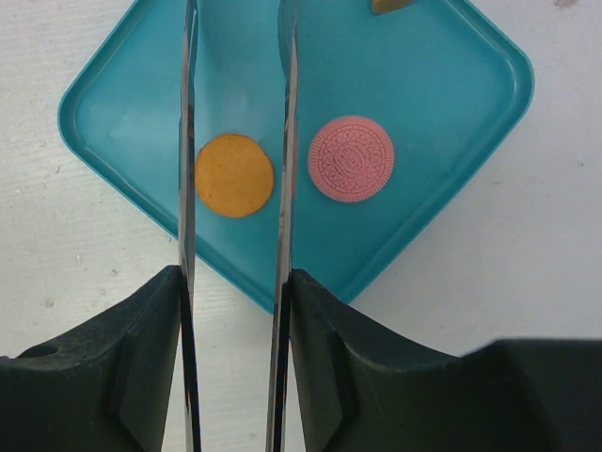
In a copy of this image mirrored top-to-bottom, is the orange round cookie at (234, 178) to the left or right of the pink cookie at (351, 154)?
Answer:
left
If you cut the photo in half but wanted to keep the part of the teal plate at (418, 68), which half would you keep, left or right?
Answer:
right
Gripper yanks the pink cookie at (351, 154) sideways, camera view: which way does it go, right or left?
Answer:
left
